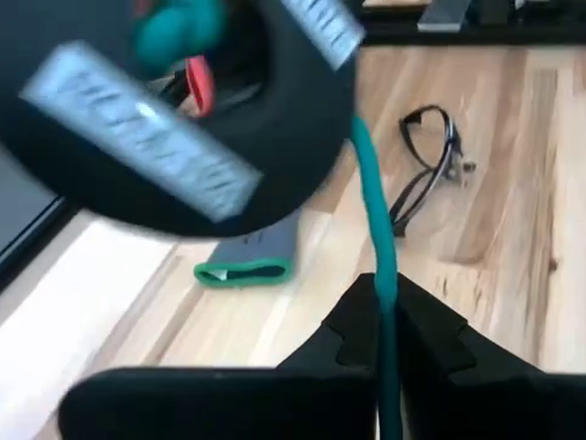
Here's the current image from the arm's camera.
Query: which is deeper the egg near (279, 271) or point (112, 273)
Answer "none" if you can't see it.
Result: none
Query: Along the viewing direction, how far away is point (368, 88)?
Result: I'd say 44.7 centimeters.
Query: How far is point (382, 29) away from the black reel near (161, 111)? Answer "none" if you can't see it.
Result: It comes to 50.3 centimeters.
